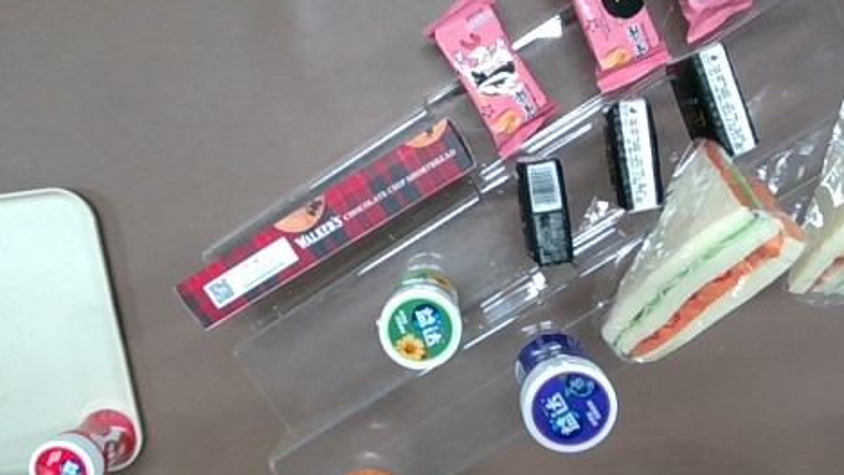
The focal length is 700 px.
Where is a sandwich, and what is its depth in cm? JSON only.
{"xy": [724, 238], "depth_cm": 37.3}
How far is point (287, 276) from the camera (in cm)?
51.2
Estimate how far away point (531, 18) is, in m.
0.579
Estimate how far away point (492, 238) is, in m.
0.599
